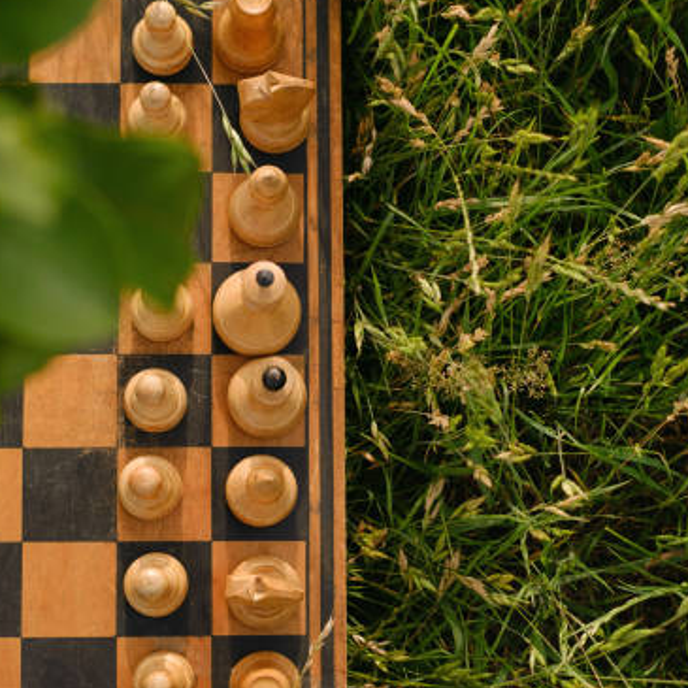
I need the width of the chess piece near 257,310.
Something like 4.4 centimetres.
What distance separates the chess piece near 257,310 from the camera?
About 53.5 centimetres.
